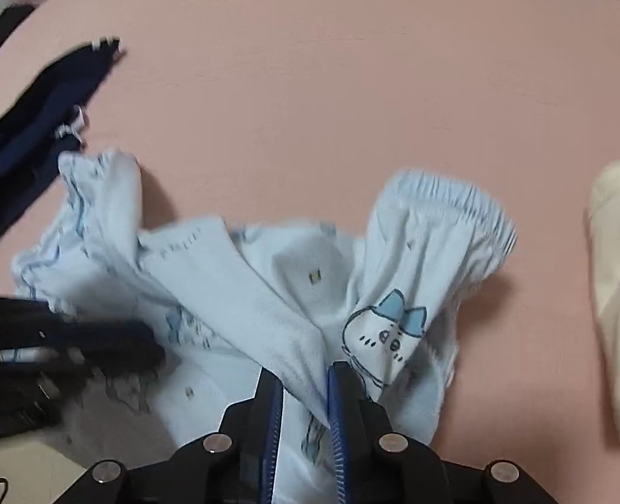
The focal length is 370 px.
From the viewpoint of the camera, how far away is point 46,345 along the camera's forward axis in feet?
0.366

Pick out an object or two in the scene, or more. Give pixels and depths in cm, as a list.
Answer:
- bed (338, 73): 26.5 cm

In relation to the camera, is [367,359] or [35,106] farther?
[35,106]

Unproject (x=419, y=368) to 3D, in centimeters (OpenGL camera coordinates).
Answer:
(4.5, -4.8, -14.0)

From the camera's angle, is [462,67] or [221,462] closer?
[221,462]

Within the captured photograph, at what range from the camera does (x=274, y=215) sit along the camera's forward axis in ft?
0.736

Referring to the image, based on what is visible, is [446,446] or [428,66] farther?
[428,66]

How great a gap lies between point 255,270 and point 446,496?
0.107 metres

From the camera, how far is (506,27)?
260 mm

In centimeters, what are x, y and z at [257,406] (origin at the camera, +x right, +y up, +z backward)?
(-1.5, -4.2, -9.3)

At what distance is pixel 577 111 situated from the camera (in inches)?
8.26

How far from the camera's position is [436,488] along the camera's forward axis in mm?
61

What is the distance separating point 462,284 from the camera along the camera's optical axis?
0.446ft

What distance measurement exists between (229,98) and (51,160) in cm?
20.3

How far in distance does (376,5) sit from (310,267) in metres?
0.308

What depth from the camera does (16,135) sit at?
0.297 m

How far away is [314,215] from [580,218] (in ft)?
0.556

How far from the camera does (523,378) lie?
0.157 meters
